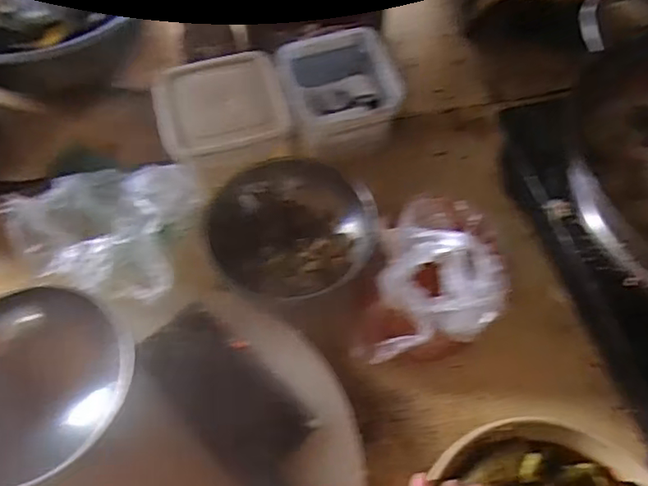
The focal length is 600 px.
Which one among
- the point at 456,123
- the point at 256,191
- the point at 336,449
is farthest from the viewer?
the point at 456,123

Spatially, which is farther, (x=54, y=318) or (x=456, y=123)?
(x=456, y=123)

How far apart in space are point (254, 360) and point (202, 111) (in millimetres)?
271

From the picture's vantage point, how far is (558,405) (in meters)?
0.567

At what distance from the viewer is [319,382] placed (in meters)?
0.537

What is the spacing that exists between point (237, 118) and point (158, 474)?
0.358m

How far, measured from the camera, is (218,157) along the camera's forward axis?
2.054 feet

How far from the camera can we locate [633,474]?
46.7 cm

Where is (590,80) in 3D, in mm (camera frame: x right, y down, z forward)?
(248, -152, 558)

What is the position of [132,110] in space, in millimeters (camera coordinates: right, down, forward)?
(-261, -181, 816)

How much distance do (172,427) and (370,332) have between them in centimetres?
20.6

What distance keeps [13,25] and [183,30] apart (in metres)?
0.227

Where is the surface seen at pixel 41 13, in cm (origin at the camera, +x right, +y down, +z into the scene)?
(-37.1, -30.1, 78.4)

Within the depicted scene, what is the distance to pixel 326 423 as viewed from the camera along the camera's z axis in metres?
0.517

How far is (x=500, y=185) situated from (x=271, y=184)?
26.4cm

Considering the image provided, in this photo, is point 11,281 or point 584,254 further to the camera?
point 11,281

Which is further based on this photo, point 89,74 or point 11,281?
point 89,74

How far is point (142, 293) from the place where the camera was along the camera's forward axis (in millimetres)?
567

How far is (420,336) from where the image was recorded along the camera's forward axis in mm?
546

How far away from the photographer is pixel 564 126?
0.535 meters

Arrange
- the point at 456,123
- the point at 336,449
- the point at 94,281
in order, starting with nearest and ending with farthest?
the point at 336,449
the point at 94,281
the point at 456,123

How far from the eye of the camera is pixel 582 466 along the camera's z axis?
0.485 metres

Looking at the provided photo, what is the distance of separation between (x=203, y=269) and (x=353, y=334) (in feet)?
0.551
